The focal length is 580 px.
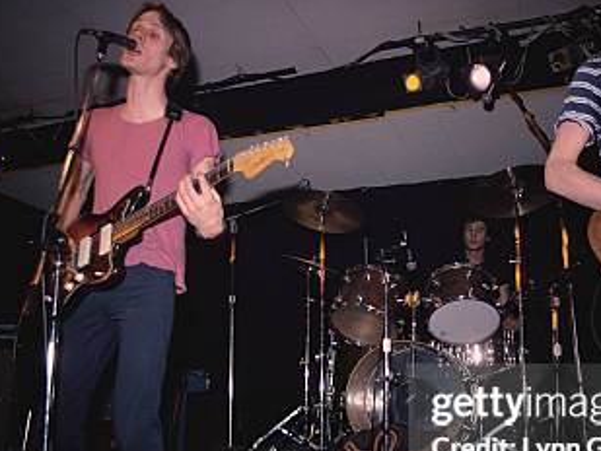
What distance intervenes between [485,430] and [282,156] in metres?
3.37

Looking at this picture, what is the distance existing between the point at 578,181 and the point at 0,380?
18.9 feet

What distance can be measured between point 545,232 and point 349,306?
10.7 feet

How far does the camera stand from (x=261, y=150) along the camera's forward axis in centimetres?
284

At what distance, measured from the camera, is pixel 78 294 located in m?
2.51

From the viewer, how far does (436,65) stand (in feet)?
15.8

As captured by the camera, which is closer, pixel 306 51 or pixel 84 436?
pixel 84 436

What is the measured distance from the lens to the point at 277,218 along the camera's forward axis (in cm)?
856

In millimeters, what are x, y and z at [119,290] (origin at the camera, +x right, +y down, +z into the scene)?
(-773, 285, 2475)

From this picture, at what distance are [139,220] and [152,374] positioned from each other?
678 millimetres

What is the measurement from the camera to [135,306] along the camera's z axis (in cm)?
243

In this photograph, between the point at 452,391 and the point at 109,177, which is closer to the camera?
the point at 109,177

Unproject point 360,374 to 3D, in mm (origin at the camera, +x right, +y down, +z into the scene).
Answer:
(586, 1454, 5527)

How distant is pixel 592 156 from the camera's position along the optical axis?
714 centimetres

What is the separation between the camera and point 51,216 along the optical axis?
224cm

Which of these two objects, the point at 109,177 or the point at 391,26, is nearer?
the point at 109,177

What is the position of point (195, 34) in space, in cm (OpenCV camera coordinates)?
(-90, -161, 518)

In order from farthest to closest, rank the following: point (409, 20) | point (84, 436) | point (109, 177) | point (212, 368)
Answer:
1. point (212, 368)
2. point (409, 20)
3. point (109, 177)
4. point (84, 436)

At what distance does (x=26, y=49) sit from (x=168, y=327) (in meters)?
4.07

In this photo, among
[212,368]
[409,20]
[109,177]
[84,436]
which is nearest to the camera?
[84,436]

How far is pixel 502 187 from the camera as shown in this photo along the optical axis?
18.0 ft

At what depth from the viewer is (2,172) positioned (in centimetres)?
656

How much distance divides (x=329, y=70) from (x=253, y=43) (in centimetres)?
73
